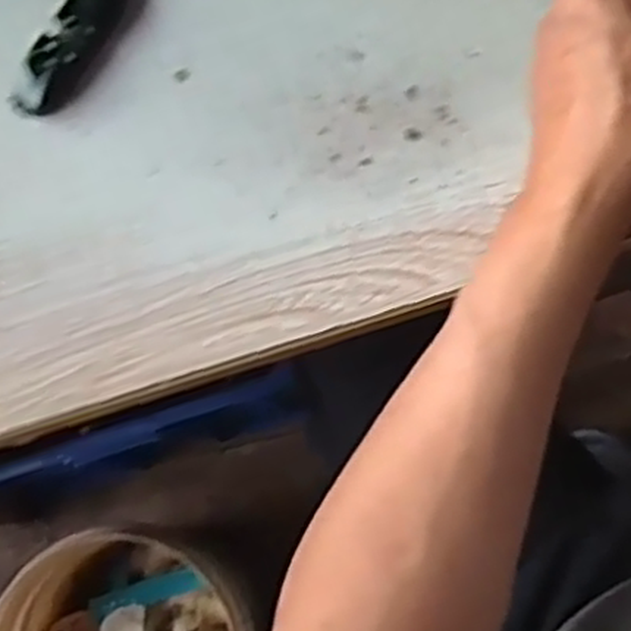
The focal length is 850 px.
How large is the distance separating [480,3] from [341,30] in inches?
2.68

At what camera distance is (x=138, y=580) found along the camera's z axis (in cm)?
103.1

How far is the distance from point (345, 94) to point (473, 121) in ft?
0.20

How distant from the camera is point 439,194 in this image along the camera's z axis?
1.250 ft

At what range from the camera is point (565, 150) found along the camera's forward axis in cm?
30.1

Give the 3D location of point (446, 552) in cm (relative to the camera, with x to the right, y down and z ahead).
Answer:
(4.8, 8.6, 30.7)

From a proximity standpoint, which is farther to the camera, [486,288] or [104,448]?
[104,448]

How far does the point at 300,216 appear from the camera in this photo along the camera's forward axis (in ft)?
1.27

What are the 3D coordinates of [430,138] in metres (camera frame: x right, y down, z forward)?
(0.054, -0.082, 0.387)

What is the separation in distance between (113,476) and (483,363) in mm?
870

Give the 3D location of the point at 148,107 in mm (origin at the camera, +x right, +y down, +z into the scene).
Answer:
(-78, -98, 404)

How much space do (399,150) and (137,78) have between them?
0.13 m

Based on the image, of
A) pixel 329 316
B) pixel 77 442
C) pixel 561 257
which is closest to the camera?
pixel 561 257

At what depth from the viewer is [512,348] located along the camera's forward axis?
11.97 inches

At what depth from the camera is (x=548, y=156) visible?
308 millimetres

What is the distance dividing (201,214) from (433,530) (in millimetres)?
179

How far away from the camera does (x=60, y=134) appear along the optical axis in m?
0.40

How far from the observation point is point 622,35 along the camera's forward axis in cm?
30.0

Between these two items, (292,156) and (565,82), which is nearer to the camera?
(565,82)

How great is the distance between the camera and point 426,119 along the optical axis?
0.39m

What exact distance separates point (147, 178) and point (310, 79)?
8.9 centimetres

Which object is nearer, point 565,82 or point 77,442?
point 565,82

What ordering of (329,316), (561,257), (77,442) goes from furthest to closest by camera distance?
(77,442), (329,316), (561,257)
